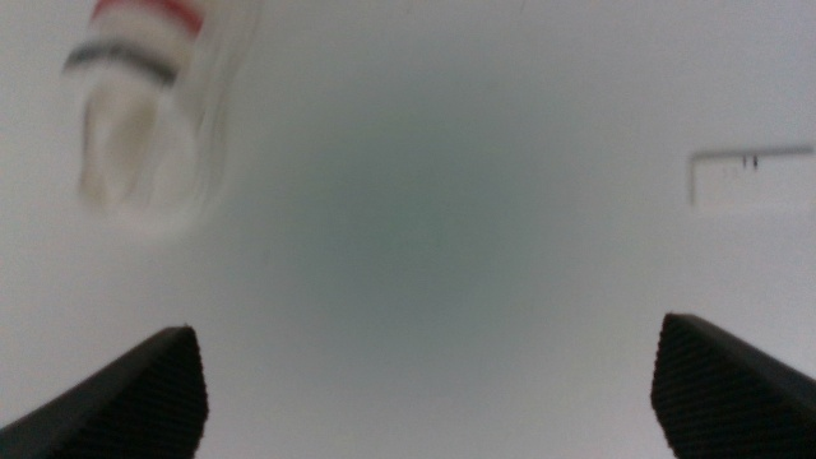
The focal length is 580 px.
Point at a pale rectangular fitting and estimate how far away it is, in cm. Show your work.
Pixel: (752, 177)
Edges: (752, 149), (753, 207)
Size in the image = √((753 − 752)² + (207 − 149)²) = 58 px
True size ≈ 2.6 cm
Distance from the camera = focal length × true size / size in the image = 580 × 2.6 / 58 = 26.0 cm
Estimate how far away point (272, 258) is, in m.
0.262
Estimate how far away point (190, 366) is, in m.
0.115
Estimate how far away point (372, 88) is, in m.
0.252
